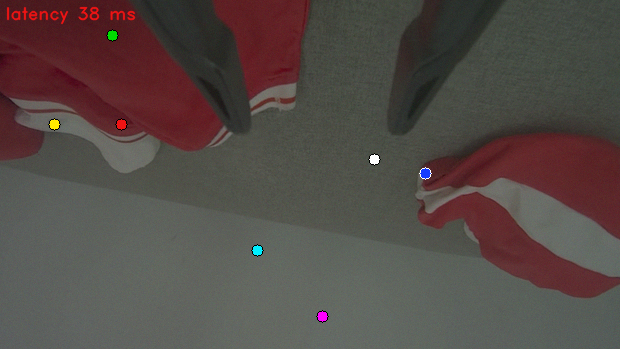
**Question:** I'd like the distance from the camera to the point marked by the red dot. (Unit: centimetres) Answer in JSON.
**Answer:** {"result_cm": 23.2}

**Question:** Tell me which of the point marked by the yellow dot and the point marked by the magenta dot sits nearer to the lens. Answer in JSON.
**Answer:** {"result": "point marked by the yellow dot"}

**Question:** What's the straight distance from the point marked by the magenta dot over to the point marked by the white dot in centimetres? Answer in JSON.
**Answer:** {"result_cm": 39.6}

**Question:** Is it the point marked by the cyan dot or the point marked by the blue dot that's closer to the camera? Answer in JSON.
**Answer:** {"result": "point marked by the blue dot"}

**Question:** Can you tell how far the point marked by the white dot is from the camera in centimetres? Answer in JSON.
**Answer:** {"result_cm": 27.5}

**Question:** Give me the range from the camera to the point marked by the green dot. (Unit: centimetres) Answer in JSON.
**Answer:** {"result_cm": 16.4}

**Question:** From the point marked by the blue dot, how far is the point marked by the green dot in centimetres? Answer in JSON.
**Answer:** {"result_cm": 22.3}

